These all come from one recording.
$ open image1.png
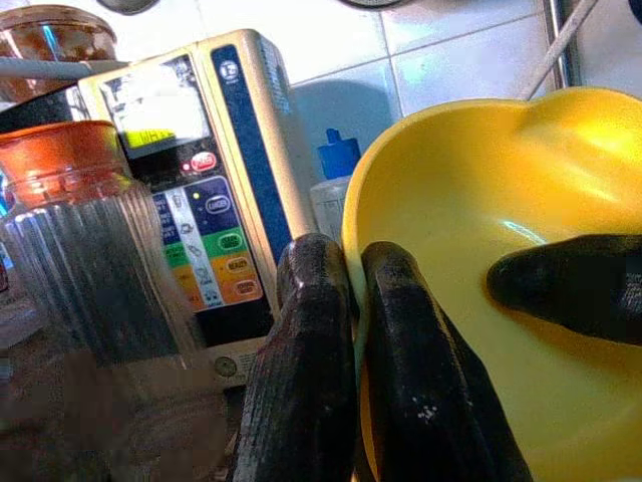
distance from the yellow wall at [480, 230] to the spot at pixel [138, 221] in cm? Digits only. 22
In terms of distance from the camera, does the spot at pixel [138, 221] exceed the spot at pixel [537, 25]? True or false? False
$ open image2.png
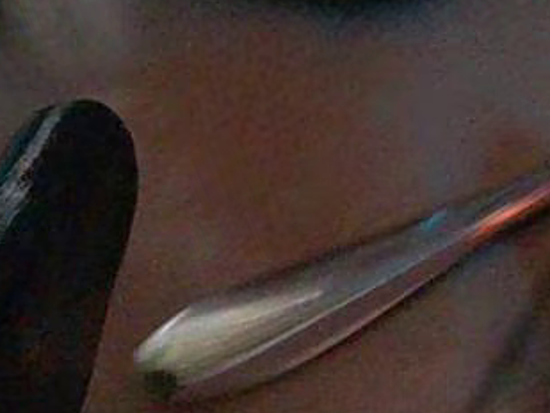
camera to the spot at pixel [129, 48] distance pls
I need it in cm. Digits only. 21
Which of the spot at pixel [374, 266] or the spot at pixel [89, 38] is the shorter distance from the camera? spot at pixel [374, 266]
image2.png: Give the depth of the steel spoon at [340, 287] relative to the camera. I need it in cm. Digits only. 13
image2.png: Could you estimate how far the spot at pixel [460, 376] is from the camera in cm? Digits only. 12
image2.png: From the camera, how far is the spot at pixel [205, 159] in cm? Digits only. 17
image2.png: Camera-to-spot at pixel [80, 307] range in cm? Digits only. 8
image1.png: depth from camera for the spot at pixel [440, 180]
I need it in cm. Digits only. 15
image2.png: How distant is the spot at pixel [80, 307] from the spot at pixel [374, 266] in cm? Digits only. 7
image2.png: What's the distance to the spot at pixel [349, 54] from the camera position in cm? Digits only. 19
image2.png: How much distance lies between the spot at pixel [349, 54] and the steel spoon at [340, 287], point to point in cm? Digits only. 8
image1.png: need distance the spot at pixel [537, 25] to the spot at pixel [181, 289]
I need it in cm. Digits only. 44
